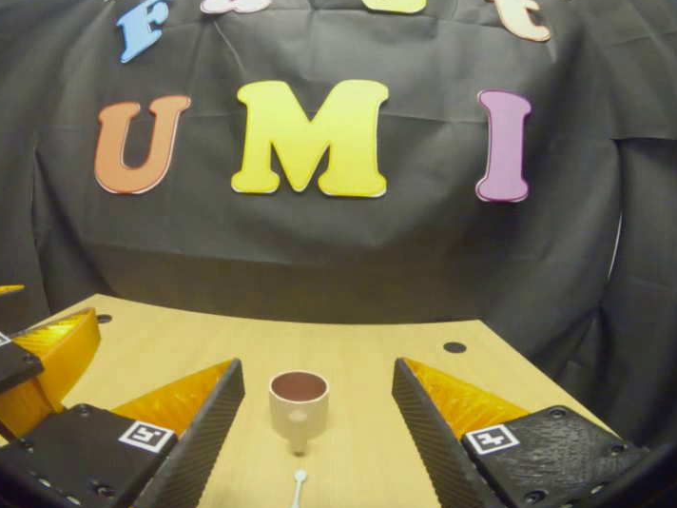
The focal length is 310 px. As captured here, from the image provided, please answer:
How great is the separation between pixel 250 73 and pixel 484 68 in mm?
580

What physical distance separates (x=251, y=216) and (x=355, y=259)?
10.05 inches

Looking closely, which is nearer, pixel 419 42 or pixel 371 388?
pixel 371 388

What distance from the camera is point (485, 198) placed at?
25.58 inches

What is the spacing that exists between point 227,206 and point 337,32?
22.35 inches

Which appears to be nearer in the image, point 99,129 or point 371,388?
point 371,388

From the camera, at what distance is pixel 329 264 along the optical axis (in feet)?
2.272

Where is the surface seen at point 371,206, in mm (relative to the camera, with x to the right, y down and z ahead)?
(72, -116, 665)

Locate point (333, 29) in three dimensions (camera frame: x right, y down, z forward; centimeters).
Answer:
(0.0, -63.7, 59.3)

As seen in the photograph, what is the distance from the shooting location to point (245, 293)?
2.354ft

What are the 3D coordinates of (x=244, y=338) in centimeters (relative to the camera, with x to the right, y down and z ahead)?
(-20.0, 20.7, 63.5)

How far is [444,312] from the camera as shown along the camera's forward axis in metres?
0.742

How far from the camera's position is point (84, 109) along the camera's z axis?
577mm

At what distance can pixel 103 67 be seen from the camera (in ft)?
1.888

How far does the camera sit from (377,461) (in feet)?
1.044

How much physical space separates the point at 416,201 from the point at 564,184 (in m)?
0.428

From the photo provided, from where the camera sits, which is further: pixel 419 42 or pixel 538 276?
pixel 538 276

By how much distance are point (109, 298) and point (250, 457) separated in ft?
2.406

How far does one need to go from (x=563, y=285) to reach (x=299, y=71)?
0.928 m

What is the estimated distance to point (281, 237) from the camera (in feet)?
2.234

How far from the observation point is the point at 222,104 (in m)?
0.642
